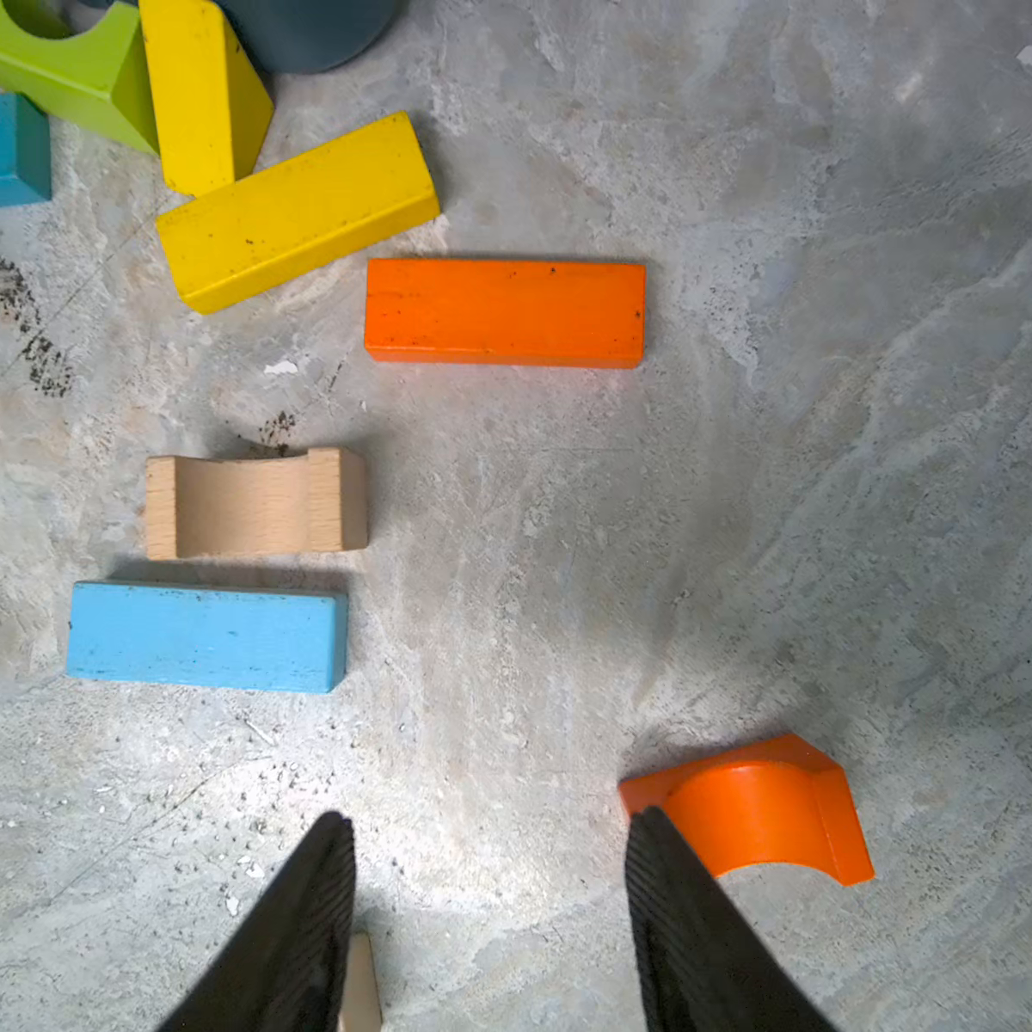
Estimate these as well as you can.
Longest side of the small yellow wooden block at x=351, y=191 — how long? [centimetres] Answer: 8.9 cm
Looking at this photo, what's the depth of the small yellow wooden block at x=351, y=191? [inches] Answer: 7.5 in
